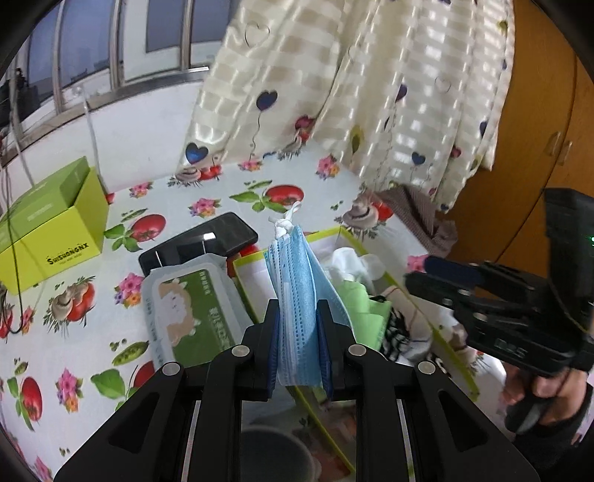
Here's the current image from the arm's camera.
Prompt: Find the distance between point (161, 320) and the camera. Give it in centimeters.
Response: Roughly 15.2 centimeters.

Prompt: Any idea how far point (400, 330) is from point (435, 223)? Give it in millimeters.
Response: Roughly 488 millimeters.

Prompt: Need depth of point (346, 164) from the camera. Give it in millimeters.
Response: Roughly 565 millimeters.

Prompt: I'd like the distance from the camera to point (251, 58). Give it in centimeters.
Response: Roughly 29.5 centimeters.

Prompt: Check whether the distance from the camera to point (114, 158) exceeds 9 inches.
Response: Yes.

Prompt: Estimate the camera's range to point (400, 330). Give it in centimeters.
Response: Roughly 17.5 centimeters.

